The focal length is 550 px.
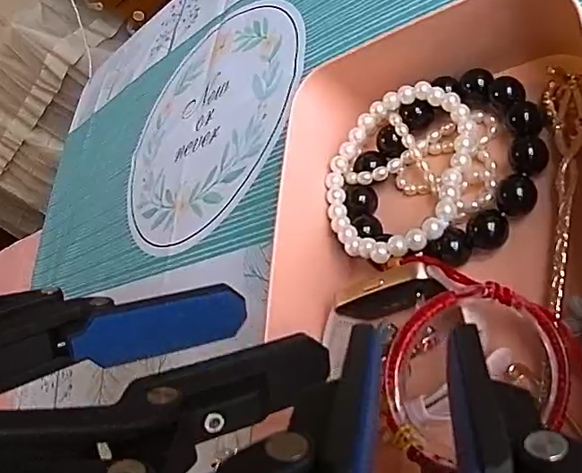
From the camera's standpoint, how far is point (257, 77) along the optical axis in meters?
0.358

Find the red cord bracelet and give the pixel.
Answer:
(553,343)

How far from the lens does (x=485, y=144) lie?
20.3 centimetres

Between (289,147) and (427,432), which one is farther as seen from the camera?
(289,147)

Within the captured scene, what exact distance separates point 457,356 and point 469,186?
101 mm

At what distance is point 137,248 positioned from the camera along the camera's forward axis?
0.403 meters

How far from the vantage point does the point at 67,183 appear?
593mm

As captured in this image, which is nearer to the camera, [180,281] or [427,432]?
[427,432]

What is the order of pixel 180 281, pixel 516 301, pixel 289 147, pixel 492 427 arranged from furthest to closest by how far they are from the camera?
1. pixel 180 281
2. pixel 289 147
3. pixel 516 301
4. pixel 492 427

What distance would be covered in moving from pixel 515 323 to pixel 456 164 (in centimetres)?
6.4

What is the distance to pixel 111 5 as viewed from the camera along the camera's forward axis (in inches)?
47.61

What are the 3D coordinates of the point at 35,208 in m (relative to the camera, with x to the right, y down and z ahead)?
(-1.060, -0.096, 2.078)

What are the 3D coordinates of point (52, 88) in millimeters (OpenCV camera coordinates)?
(-681, -388, 1387)

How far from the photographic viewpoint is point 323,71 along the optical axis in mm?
228

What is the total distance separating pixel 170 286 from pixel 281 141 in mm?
119

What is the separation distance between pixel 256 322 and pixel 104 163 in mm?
318

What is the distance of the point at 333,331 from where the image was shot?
0.211 m

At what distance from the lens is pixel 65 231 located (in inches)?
21.46
